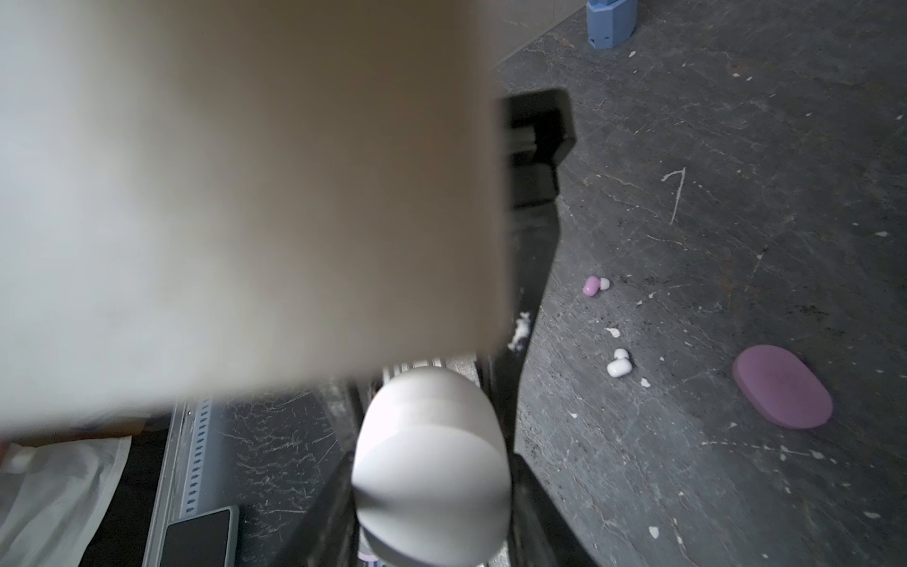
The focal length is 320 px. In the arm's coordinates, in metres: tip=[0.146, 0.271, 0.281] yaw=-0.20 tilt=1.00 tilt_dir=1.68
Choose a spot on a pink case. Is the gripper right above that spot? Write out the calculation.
Pink case: at (783, 388)
Where the gripper would land: (431, 465)
Gap right in the picture ≈ 0.183 m
Gap up in the picture ≈ 0.043 m
Picture right, in the arm's axes = (cos(yaw), sin(yaw)) = (cos(-0.20), sin(-0.20)) = (0.980, -0.199)
Picture up, in the arm's axes = (-sin(yaw), cos(yaw)) = (0.199, 0.980)
Move = gap right × picture right + gap up × picture up = 0.183 × (0.980, -0.199) + 0.043 × (0.199, 0.980) = (0.188, 0.006) m
Goal = tip + move = (0.146, 0.271) + (0.188, 0.006) = (0.334, 0.277) m
Length of the move = √(0.188² + 0.006²) = 0.188 m
Lined up (within 0.02 m)? 0.188 ≥ 0.02, so no
